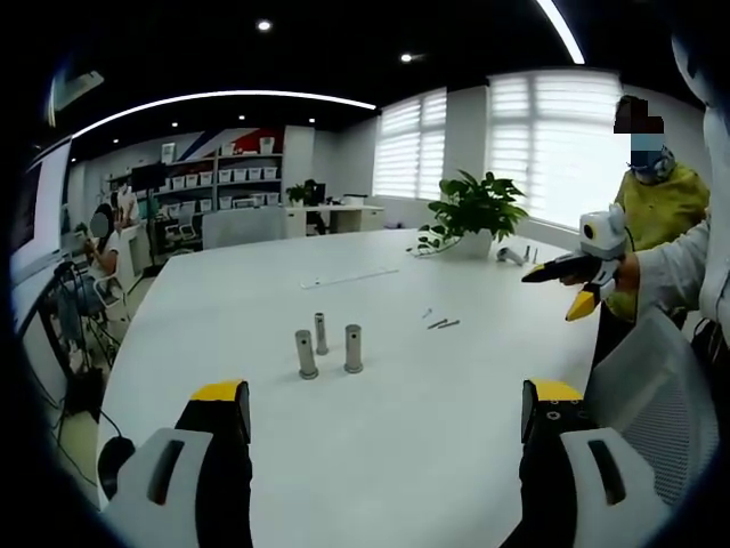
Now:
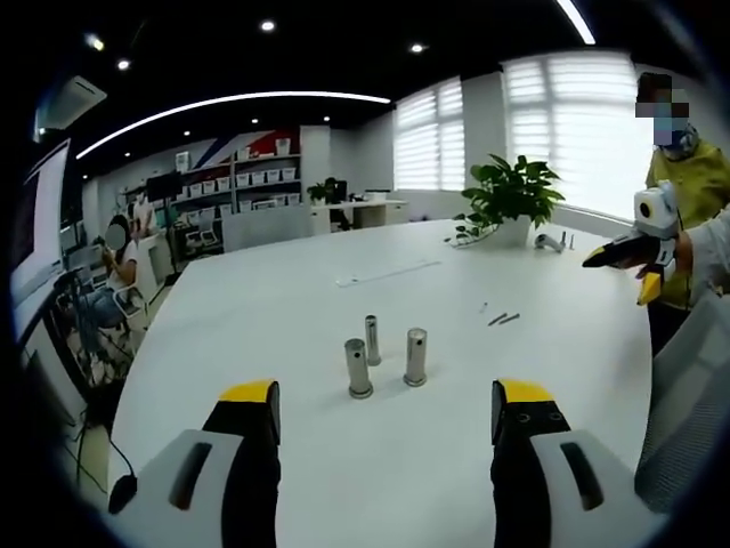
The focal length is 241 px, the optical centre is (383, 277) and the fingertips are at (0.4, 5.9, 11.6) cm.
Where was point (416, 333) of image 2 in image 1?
[353, 329]
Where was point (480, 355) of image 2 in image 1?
[414, 353]
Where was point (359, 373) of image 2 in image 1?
[306, 358]
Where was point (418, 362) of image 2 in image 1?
[354, 353]
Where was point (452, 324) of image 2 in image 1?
[393, 325]
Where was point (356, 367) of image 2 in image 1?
[303, 352]
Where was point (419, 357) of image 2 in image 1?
[354, 349]
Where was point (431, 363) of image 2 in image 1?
[367, 355]
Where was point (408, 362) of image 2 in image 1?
[347, 352]
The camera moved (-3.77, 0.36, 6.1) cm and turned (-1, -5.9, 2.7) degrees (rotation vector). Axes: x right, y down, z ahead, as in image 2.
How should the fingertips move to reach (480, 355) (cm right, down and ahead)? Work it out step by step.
Match in image 1: (414, 353)
Lens distortion: too large to triangulate
Depth by eye ≈ 28.2 cm
Right of the camera ≈ 12.6 cm
Down from the camera ≈ 10.0 cm
From the fingertips = (right, down, depth) - fingertips = (12.6, 10.0, 28.2) - (0.4, 5.9, 11.6) = (12.2, 4.1, 16.6) cm
Between the fingers? no
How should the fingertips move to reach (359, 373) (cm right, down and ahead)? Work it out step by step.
Match in image 1: (306, 358)
Lens distortion: too large to triangulate
Depth by eye ≈ 22.1 cm
Right of the camera ≈ -2.3 cm
Down from the camera ≈ 9.3 cm
From the fingertips = (right, down, depth) - fingertips = (-2.3, 9.3, 22.1) - (0.4, 5.9, 11.6) = (-2.7, 3.4, 10.5) cm
Between the fingers? no
